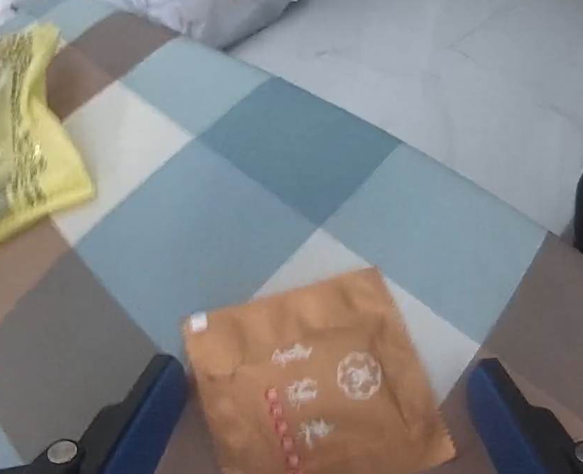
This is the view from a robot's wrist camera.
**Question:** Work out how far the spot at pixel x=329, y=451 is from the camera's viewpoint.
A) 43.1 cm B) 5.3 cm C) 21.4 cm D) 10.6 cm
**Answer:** D) 10.6 cm

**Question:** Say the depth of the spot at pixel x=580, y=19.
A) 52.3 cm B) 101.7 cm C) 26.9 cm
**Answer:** B) 101.7 cm

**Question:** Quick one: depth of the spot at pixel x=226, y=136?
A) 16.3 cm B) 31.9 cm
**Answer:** A) 16.3 cm

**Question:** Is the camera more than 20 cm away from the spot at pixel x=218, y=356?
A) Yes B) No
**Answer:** B) No

